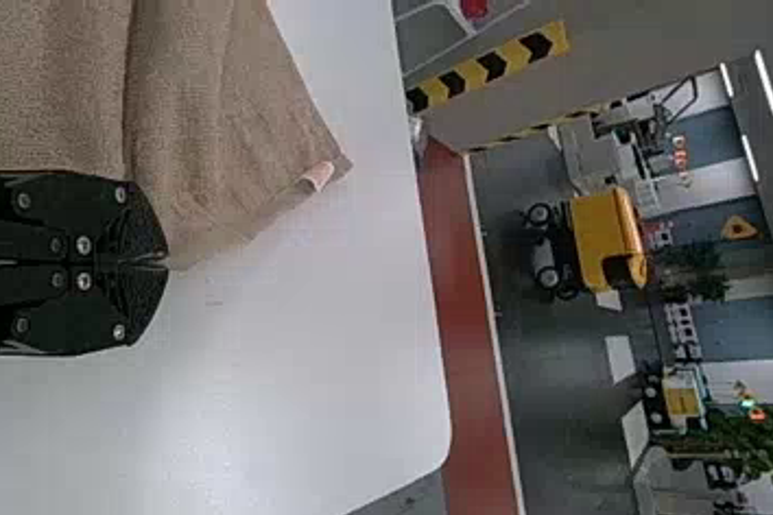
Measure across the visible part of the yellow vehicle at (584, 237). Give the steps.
Actual size ≈ 72.2 cm
Endpoints: (577, 198), (595, 290)
Apparent size = sqrt((595 - 577)^2 + (290 - 198)^2) = 94 px
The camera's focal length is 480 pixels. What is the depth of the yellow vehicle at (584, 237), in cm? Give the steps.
Distance = focal length * actual size / apparent size = 480 * 72.2 / 94 = 368.7 cm
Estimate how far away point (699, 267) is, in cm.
1165.3
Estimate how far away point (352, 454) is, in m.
0.328
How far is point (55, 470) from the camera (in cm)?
18.7
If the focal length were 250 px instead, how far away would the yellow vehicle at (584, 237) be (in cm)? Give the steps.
Distance = focal length * actual size / apparent size = 250 * 72.2 / 94 = 192.0 cm
